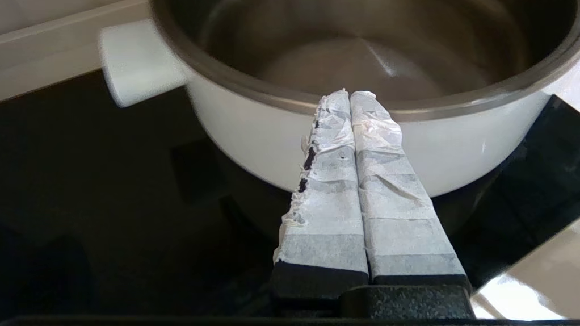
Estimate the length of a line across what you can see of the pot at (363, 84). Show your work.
True span ≈ 27.0 cm
Edges: (114, 97), (562, 75)
Span in the image = √((562 - 114)² + (97 - 75)²) = 449 px
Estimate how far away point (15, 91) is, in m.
0.368
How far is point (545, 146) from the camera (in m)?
0.302
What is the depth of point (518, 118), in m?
0.226
